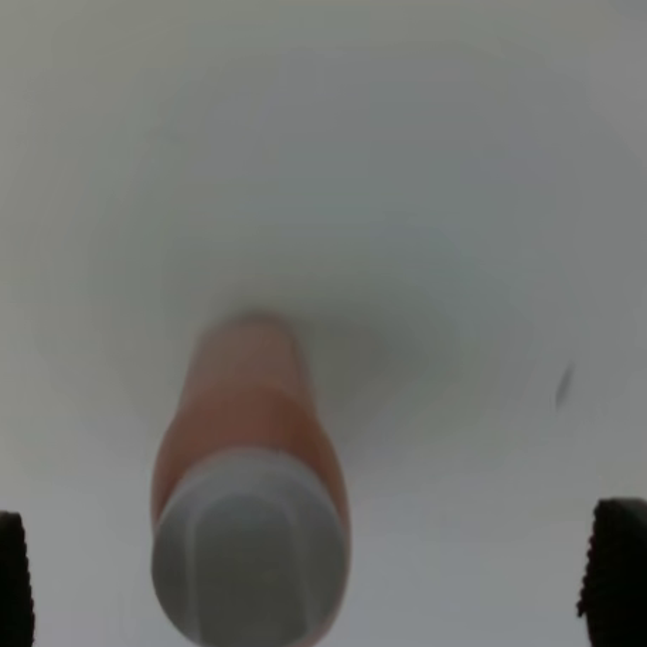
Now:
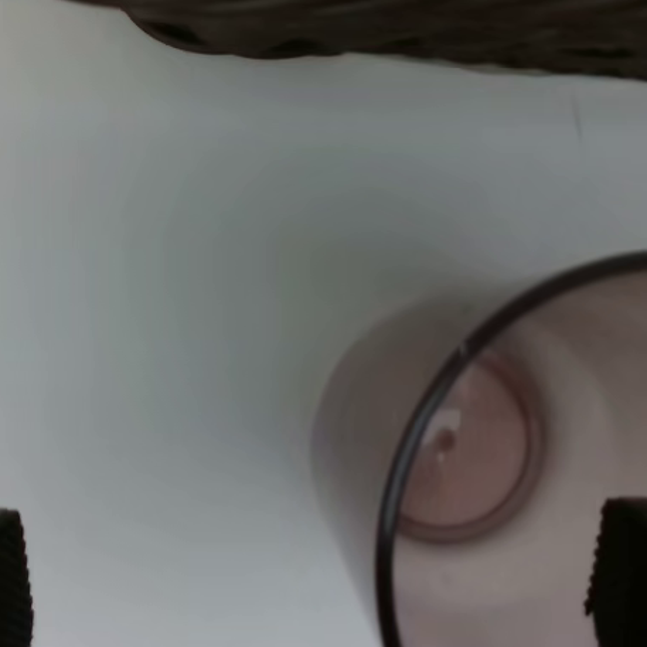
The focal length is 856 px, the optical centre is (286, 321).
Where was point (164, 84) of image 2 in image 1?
out of view
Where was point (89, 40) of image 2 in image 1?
out of view
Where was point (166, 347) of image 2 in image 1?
out of view
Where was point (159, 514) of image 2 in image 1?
[563, 28]
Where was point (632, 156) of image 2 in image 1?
out of view
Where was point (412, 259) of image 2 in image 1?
out of view
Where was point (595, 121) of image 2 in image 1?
out of view
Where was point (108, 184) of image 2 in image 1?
out of view
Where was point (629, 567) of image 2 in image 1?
on the gripper
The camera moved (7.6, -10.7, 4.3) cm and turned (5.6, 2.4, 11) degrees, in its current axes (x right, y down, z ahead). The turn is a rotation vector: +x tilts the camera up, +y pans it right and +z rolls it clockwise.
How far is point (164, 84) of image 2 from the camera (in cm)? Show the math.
Same point in image 1: out of view, so can't triangulate
Estimated depth ≈ 19.1 cm
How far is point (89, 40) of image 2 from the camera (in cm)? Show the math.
Same point in image 1: out of view, so can't triangulate
Estimated depth ≈ 19.0 cm
